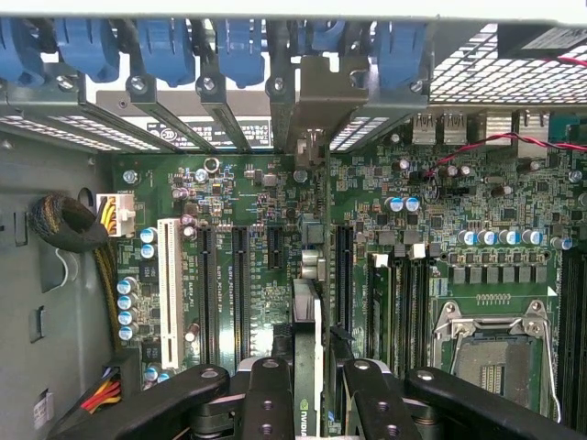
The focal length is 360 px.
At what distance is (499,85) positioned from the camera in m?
0.15

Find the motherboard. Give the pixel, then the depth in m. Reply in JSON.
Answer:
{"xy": [256, 266], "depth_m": 0.218}

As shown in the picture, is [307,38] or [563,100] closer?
[307,38]

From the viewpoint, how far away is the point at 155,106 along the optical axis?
0.11 metres

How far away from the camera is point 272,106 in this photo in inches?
4.45

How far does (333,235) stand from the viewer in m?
0.22

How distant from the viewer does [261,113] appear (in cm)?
12.9

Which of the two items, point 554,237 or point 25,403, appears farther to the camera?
point 554,237

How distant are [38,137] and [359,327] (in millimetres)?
192

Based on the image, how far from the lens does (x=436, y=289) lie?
0.22m

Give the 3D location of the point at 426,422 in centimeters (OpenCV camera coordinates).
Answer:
(3.5, 5.1, 9.2)

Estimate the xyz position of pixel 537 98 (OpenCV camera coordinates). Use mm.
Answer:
(118, -61, 173)

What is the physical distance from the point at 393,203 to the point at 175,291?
13.7 cm

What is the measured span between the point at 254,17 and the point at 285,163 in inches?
5.89

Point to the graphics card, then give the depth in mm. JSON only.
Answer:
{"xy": [307, 352], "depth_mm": 128}

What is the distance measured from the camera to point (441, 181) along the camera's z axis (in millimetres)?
217

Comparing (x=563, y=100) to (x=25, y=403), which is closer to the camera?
(x=25, y=403)

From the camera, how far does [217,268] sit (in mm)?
216

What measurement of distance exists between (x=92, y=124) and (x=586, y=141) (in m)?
0.27
